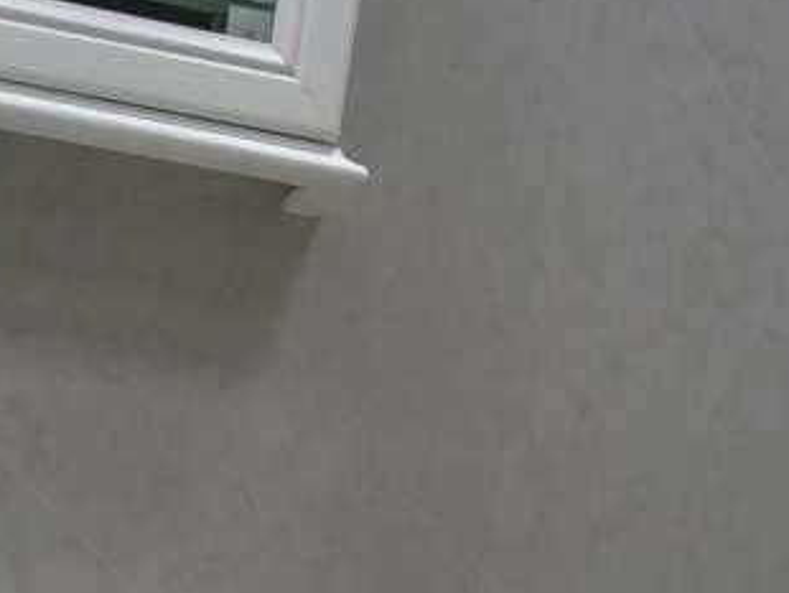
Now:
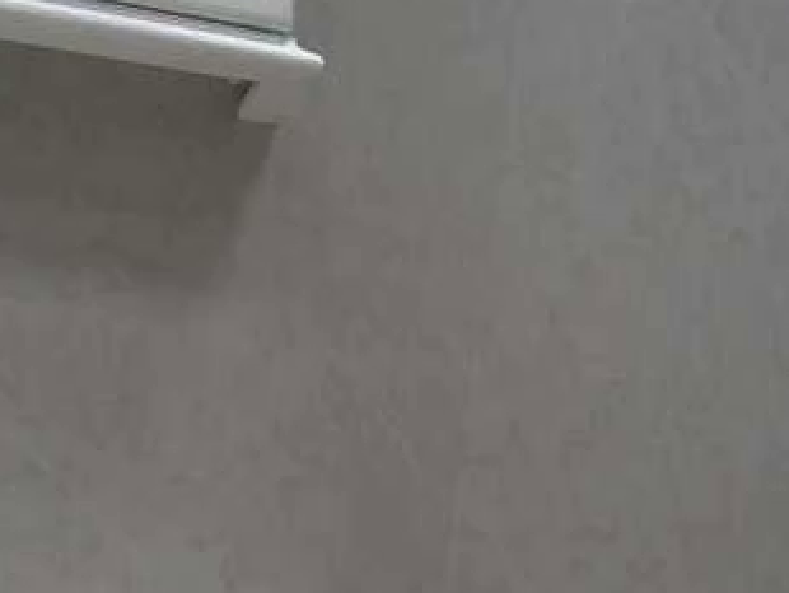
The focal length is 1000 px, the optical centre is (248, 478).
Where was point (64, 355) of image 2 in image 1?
[108, 434]
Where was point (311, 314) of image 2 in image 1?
[347, 401]
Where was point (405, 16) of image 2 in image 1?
[448, 118]
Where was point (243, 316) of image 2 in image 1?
[280, 402]
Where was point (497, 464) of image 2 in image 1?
[524, 551]
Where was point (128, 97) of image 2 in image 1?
[178, 191]
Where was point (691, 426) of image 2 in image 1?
[716, 519]
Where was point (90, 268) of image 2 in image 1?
[135, 352]
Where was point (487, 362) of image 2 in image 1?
[517, 452]
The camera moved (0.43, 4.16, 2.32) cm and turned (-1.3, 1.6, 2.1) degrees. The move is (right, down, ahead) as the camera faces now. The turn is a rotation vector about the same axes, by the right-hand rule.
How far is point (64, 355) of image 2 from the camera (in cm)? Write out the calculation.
Same point in image 1: (108, 434)
Lens distortion: small
Corrected for the turn = (108, 434) rotated by (1.3, -1.6, -2.1) degrees = (77, 417)
Parallax in y = 417 - 355 = 62 px
Pixels from centre = 417 - 478 = -61 px
Depth = (focal length · move down - pixels from centre · move ahead) / parallax = (1000 · 4.16 - (-61) · 2.32) / 62 = (4160 - (-141.52)) / 62 = 4301.52 / 62 = 69.4 cm
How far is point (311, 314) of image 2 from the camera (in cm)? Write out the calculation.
Same point in image 1: (347, 401)
Lens distortion: small
Corrected for the turn = (347, 401) rotated by (1.3, -1.6, -2.1) degrees = (316, 375)
Parallax in y = 375 - 314 = 61 px
Pixels from centre = 375 - 478 = -103 px
Depth = (focal length · move down - pixels from centre · move ahead) / parallax = (1000 · 4.16 - (-103) · 2.32) / 61 = (4160 - (-238.96)) / 61 = 4398.96 / 61 = 72.1 cm
